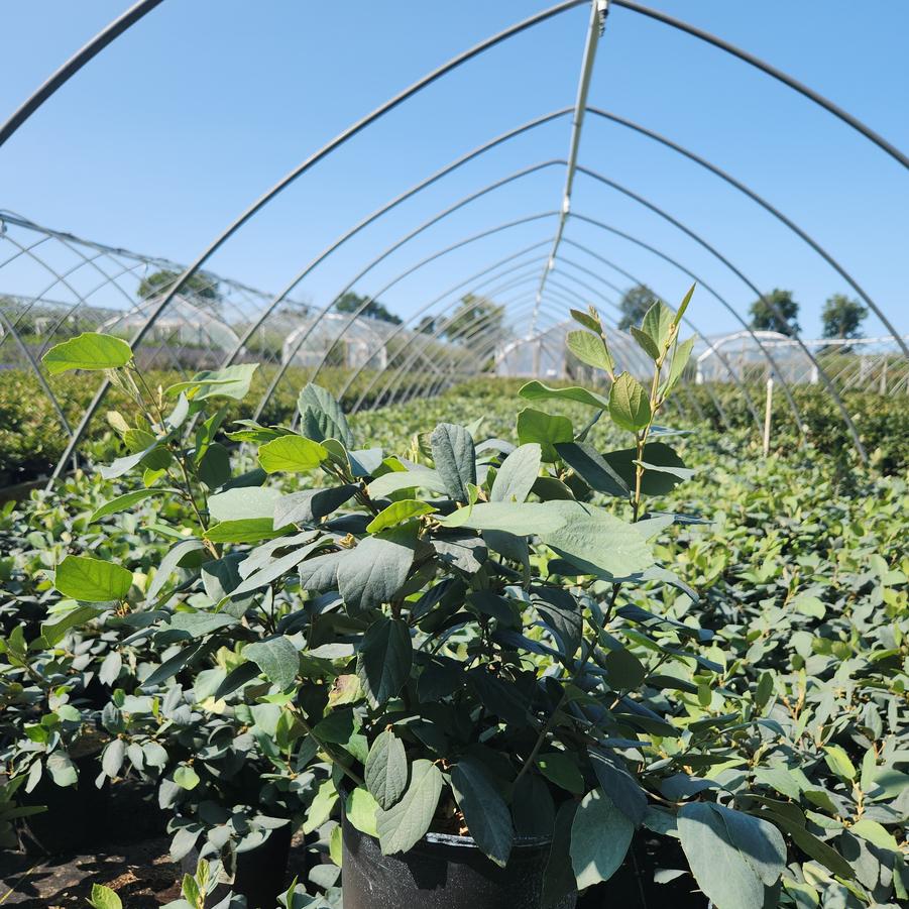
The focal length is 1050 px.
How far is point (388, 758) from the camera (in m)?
1.414
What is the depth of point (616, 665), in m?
1.461
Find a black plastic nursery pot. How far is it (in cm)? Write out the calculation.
Position in the image: (67, 812)
Opposite edges: (26, 851), (105, 779)
Apparent size = sqrt((105 - 26)**2 + (851 - 779)**2) = 107 px
Physical size ~ 20.0 cm
Distance from the camera = focal length * physical size / apparent size = 1050 * 20.0 / 107 = 196.3 cm
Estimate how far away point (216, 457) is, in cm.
154.5
